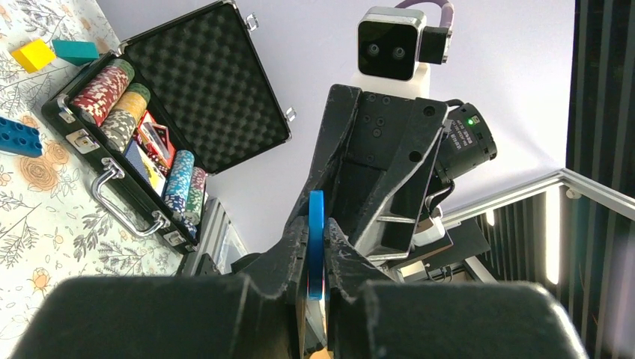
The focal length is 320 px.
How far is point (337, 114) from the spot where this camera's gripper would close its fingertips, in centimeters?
9.2

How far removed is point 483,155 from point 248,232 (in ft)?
2.342

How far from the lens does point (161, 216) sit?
480 mm

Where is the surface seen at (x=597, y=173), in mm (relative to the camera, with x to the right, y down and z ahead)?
(1875, -61, 2146)

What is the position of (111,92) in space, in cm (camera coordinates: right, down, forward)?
(-28.8, -12.6, 44.3)

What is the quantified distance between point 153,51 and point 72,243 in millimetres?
350

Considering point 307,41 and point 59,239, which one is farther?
point 307,41

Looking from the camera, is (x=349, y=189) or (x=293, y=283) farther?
(x=349, y=189)

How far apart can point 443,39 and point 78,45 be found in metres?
0.498

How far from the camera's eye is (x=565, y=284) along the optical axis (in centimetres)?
276.4

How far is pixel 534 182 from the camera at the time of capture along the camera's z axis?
35.73 inches

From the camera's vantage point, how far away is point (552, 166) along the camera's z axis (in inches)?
35.23

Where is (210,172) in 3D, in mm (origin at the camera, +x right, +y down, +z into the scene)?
(-240, -24, 712)

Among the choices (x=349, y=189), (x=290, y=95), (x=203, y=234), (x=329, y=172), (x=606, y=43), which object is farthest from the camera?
(x=606, y=43)

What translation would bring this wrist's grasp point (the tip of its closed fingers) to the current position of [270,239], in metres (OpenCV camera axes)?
(-0.134, 0.141, 0.760)

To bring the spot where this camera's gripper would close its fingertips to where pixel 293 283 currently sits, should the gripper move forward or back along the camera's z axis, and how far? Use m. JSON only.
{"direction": "back", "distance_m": 0.076}

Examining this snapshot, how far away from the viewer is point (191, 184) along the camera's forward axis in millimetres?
607

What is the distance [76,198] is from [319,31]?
21.65 inches

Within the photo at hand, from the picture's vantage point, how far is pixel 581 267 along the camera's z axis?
2.591 metres

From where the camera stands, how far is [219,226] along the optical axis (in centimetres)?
77.0

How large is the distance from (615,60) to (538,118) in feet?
5.468

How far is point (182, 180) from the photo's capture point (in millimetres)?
567

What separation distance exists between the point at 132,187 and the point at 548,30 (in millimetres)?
904

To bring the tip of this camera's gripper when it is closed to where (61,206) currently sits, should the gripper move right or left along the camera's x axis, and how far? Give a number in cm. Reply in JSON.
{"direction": "left", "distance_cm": 28.4}

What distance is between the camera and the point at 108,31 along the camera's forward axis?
0.595 meters

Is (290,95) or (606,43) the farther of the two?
(606,43)

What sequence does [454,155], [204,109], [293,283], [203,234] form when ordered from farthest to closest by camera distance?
[203,234]
[204,109]
[454,155]
[293,283]
